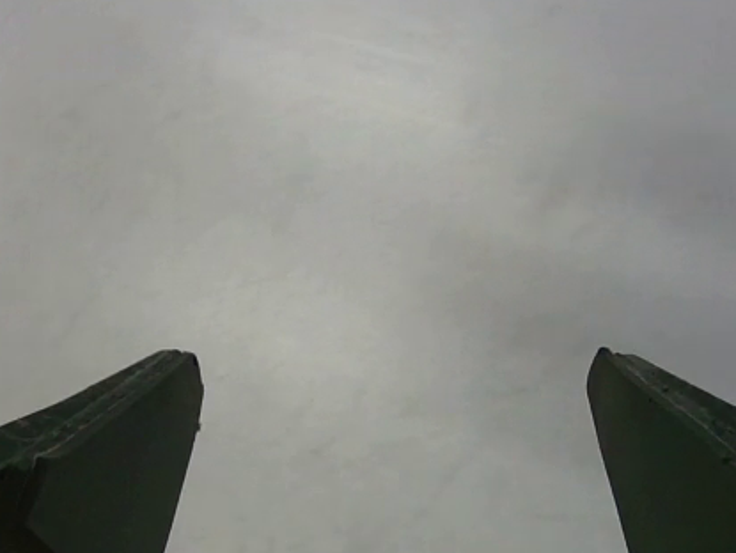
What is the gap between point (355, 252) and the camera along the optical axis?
325 millimetres

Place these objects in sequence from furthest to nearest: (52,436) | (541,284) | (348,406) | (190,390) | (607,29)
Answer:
(348,406) > (541,284) > (607,29) > (190,390) > (52,436)

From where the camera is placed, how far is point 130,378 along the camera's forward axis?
12.2cm

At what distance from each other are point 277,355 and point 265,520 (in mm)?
90

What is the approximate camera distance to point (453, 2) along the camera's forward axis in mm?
291

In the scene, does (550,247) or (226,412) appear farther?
(226,412)

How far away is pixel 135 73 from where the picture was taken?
33.3 centimetres

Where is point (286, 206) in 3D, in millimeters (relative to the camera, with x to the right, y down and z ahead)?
(-38, -33, 328)

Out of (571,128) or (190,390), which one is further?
(571,128)

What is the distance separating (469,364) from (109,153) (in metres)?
0.202

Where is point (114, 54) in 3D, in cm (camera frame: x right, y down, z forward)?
(-12.0, -10.6, 33.4)

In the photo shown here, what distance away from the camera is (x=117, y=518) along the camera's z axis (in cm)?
11.0

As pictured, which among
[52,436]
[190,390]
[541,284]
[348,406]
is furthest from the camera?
[348,406]

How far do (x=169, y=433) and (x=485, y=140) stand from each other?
0.207 metres

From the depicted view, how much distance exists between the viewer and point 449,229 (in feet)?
1.023

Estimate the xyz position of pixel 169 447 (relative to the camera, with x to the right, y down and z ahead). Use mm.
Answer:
(-38, 33, 135)

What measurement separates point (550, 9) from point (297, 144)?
0.407 ft

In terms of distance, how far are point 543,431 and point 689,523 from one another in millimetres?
225

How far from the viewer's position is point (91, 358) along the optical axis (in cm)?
37.1

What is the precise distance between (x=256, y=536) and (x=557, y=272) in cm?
20.7

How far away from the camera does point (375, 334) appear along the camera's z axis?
1.083 ft

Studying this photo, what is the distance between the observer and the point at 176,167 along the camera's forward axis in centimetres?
33.7
